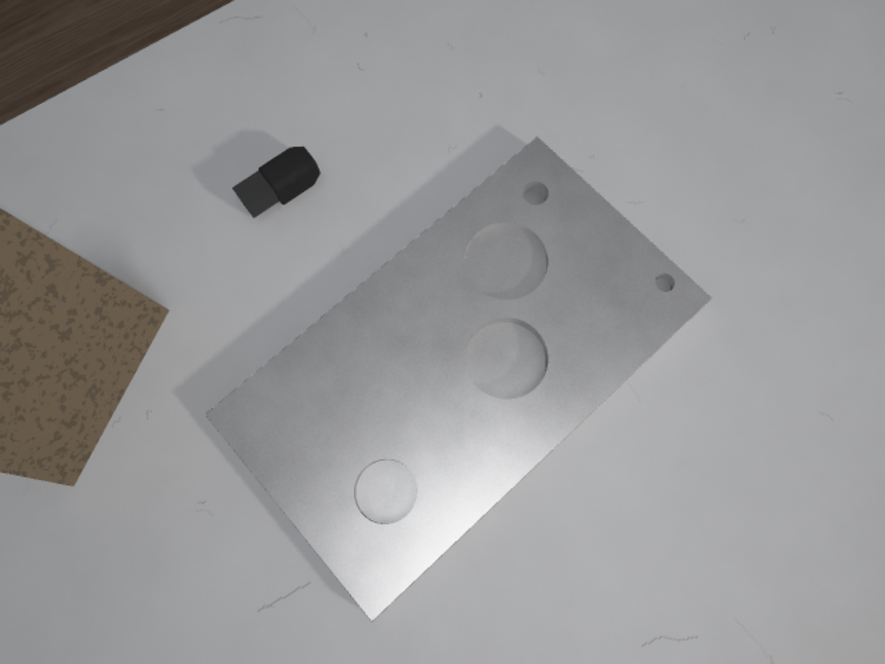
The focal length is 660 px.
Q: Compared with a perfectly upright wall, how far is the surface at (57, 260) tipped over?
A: about 16°
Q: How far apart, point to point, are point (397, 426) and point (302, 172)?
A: about 0.133 m
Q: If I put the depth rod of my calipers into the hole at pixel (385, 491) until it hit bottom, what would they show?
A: about 0.006 m
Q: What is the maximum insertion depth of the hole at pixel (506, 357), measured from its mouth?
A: about 0.008 m
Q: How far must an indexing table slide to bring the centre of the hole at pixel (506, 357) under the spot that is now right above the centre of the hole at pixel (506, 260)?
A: about 0.047 m
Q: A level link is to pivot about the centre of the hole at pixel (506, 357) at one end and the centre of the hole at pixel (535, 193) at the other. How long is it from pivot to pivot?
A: about 0.084 m
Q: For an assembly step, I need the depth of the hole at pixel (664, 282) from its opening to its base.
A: about 0.006 m
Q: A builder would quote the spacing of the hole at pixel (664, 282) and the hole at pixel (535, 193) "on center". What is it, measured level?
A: about 0.075 m
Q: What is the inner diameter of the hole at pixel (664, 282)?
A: about 0.009 m
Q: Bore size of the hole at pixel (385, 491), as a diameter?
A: about 0.028 m
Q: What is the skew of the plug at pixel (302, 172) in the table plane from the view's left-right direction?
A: about 37°
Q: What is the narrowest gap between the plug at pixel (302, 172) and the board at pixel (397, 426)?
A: about 0.060 m
